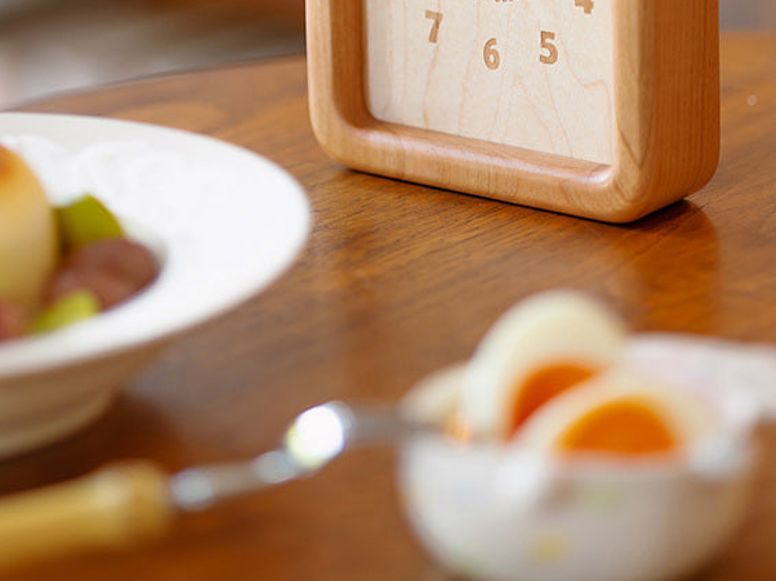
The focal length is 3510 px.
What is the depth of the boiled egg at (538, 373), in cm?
80.6
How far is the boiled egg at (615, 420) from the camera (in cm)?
78.7
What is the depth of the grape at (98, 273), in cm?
87.5
